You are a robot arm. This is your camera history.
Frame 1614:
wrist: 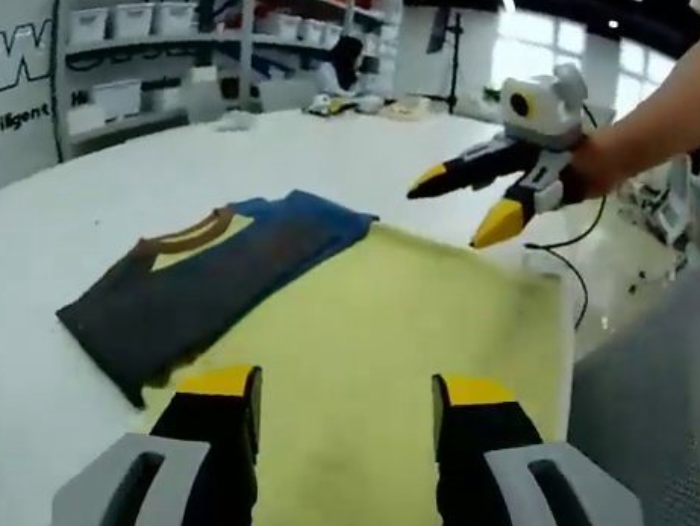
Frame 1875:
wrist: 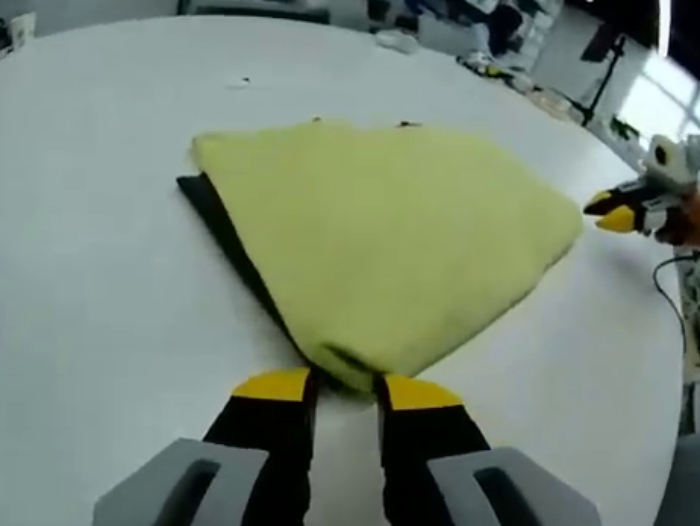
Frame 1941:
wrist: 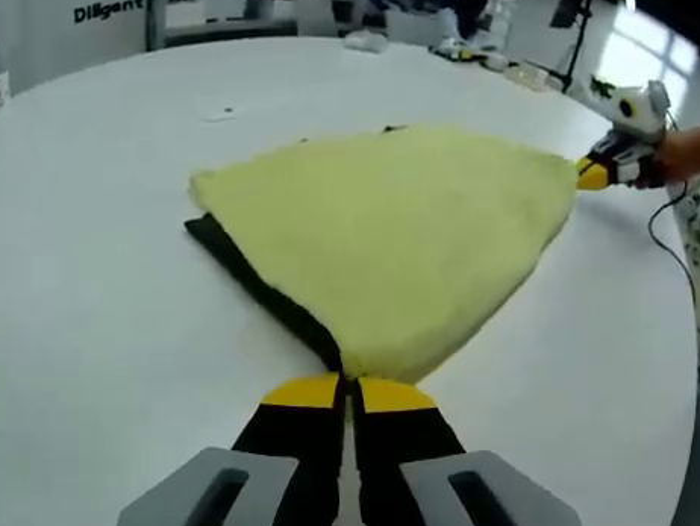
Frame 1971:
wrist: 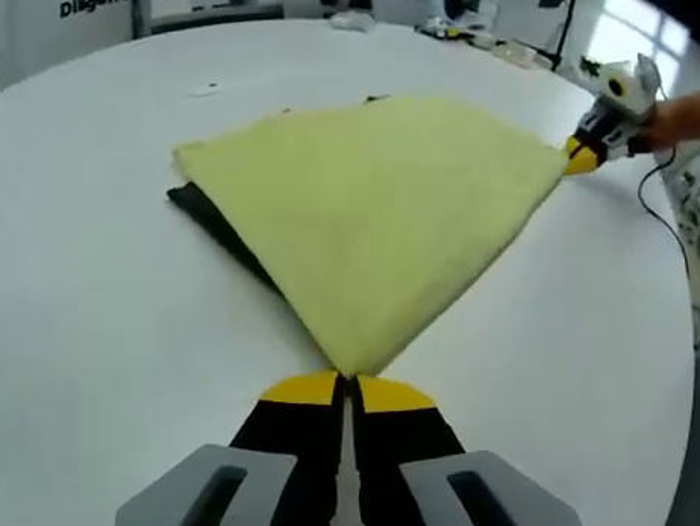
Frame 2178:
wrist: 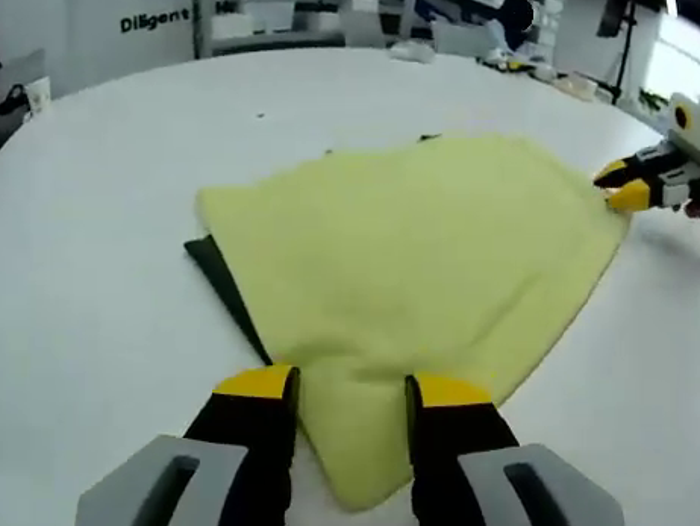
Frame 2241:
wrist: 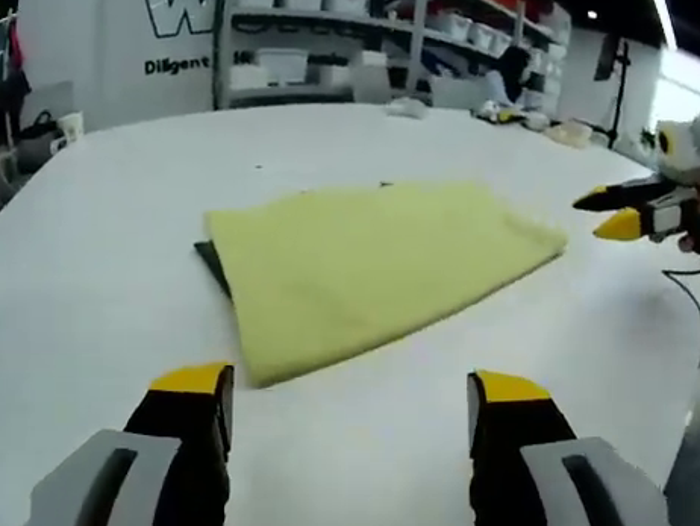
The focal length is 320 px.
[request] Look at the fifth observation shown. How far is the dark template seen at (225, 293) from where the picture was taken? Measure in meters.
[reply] 0.15 meters
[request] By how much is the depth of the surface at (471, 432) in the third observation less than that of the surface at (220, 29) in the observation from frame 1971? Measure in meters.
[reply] 0.50 meters
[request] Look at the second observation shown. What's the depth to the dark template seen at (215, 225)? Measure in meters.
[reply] 0.16 meters
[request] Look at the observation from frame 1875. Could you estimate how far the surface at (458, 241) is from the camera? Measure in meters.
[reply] 0.21 meters
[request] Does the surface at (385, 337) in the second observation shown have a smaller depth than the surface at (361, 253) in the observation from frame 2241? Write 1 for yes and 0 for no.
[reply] 1
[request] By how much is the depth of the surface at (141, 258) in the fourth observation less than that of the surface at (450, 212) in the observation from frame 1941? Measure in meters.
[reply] 0.09 meters
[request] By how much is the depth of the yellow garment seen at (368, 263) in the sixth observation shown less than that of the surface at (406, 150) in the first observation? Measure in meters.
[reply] 0.51 meters
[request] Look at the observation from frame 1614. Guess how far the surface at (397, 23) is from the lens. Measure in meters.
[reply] 4.21 meters
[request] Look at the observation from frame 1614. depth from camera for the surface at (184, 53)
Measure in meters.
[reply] 2.13 meters
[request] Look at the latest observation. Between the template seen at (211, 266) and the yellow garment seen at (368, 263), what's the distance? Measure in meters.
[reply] 0.13 meters
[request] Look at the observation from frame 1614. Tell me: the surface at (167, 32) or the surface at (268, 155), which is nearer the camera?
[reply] the surface at (268, 155)
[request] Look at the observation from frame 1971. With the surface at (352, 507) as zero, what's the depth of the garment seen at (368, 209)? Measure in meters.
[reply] 0.10 meters
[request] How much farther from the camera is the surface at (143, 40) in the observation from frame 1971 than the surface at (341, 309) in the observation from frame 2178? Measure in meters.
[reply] 0.40 meters
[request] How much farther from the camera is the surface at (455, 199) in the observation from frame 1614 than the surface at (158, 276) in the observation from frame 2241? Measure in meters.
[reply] 0.28 meters
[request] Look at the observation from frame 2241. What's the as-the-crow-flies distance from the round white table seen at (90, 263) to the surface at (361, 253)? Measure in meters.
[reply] 0.27 meters
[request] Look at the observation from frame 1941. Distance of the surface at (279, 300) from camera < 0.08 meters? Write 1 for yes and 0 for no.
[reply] 0
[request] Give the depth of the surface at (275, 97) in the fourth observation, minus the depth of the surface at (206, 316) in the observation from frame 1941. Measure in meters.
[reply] 0.16 meters
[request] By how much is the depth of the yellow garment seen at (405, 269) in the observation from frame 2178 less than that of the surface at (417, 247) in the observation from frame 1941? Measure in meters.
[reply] 0.03 meters
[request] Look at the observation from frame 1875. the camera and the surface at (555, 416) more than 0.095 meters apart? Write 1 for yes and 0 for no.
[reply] 1
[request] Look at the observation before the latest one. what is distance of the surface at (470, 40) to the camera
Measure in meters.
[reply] 1.21 meters
